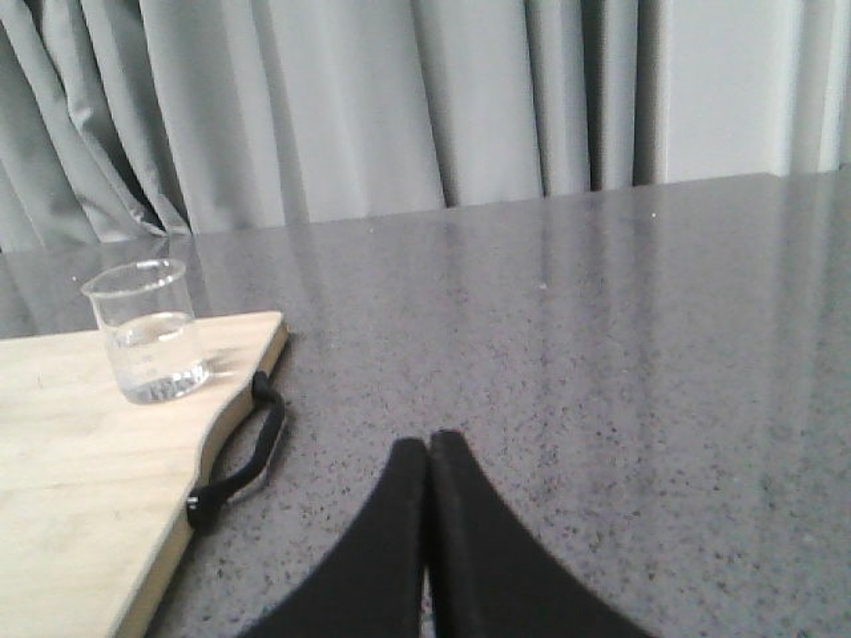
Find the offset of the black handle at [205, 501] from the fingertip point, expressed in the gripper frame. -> left: 3 in, down: 4 in, forward: 5 in
